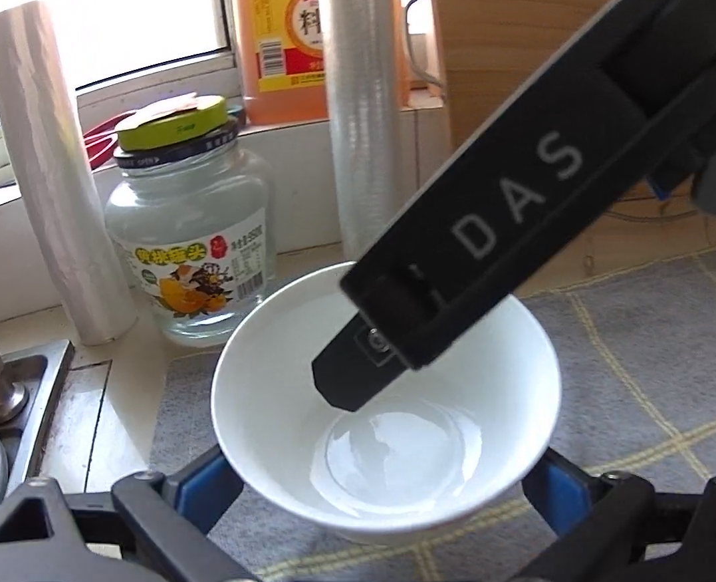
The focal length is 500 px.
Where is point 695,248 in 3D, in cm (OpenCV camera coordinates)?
(29.9, -4.4, 37.0)

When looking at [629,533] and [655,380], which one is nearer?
[629,533]

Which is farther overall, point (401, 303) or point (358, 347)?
point (358, 347)

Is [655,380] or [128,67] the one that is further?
[128,67]

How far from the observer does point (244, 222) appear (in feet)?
0.951

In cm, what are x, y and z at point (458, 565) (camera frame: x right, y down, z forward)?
(4.0, 11.1, 17.7)

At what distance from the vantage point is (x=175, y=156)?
10.31 inches

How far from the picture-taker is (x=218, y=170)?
0.282 m

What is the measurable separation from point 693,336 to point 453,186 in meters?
0.304

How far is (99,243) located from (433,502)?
282mm

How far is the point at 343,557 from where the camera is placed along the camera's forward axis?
0.185 m

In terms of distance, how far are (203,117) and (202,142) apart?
0.015m

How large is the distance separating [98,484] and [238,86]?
0.373 m

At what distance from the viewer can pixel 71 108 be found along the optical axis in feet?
0.902

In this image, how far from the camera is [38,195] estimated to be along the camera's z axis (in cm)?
27.3

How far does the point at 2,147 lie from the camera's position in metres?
0.409

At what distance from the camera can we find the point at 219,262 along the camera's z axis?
11.37 inches

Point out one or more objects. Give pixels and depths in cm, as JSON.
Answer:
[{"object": "wooden board", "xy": [524, 16], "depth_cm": 31.5}, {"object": "white bowl", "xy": [391, 415], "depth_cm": 17.9}, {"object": "grey checked mat", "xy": [690, 362], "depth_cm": 25.8}]
